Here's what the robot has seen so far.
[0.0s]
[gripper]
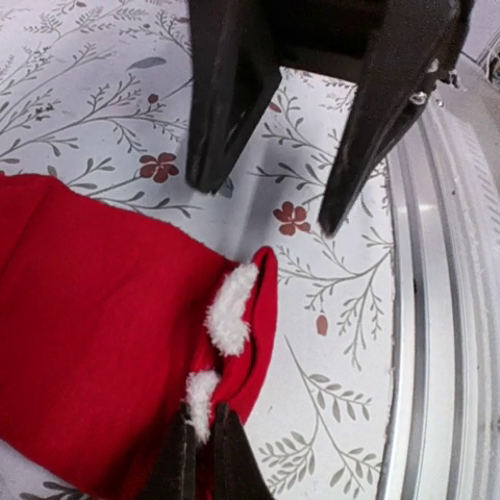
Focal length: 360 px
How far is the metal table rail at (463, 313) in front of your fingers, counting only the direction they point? Approx. 2.4in.
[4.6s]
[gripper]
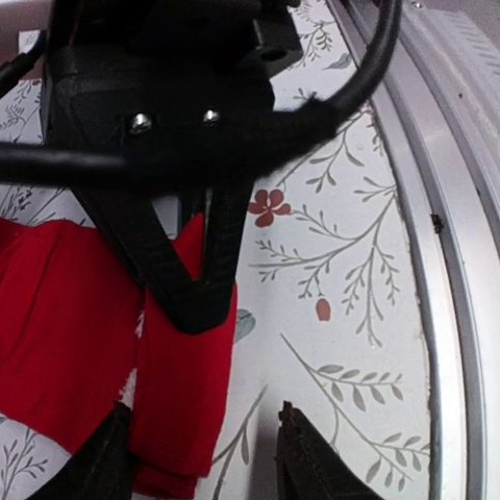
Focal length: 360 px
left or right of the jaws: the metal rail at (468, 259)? Right.
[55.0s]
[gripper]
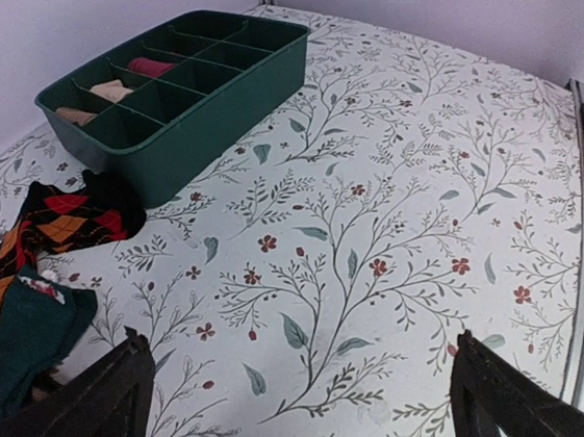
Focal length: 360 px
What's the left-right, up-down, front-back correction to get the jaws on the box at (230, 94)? 2.8in to the left, 0.7in up, 11.5in forward.
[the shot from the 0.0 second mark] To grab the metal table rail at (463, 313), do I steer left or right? Right.
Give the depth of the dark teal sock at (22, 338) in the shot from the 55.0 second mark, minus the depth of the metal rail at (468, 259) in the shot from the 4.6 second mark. 3.4in.
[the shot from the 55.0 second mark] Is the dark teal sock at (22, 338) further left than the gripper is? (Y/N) Y.
